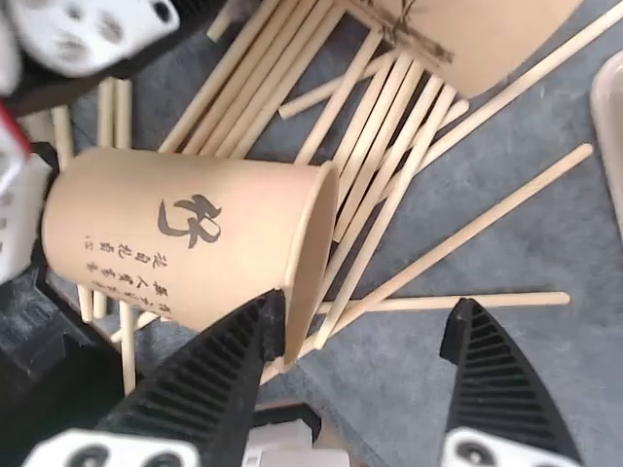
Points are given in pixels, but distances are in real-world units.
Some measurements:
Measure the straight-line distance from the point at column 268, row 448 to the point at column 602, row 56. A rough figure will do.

23 centimeters

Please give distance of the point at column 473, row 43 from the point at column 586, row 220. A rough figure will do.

11 centimeters

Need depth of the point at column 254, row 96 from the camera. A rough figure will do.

19 centimeters

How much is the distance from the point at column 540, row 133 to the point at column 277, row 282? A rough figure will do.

14 centimeters

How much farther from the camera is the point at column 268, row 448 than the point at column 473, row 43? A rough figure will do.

7 centimeters

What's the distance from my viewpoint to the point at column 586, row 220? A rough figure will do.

20 centimeters

